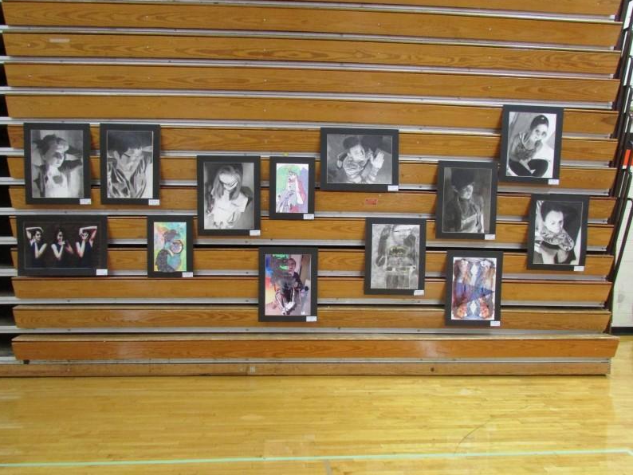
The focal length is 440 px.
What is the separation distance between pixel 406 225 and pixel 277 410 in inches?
62.3

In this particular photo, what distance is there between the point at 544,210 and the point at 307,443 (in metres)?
2.44

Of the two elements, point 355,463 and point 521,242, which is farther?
point 521,242

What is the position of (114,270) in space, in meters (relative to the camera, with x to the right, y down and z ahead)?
(-1.49, 0.24, 3.16)

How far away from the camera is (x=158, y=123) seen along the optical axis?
3.12 m

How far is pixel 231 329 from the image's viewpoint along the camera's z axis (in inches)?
127

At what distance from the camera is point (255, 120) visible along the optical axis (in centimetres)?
318

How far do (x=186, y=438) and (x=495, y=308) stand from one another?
7.77 ft

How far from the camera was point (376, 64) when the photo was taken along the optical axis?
325 cm

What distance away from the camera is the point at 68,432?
2361 millimetres

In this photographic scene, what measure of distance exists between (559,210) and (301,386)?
2.33 meters

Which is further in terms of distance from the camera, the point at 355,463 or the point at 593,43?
the point at 593,43

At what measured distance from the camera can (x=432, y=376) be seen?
3.28 m

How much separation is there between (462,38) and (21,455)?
383 centimetres

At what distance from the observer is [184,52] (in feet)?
10.3

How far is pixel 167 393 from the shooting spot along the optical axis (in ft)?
9.43

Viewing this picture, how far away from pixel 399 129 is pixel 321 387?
1.95 m

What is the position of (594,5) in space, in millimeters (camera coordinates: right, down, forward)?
(2090, -1751, 3361)

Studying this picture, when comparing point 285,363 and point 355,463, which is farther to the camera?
point 285,363

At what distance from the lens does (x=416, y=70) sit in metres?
3.26

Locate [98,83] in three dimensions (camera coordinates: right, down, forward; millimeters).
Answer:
(-1576, -1114, 3103)
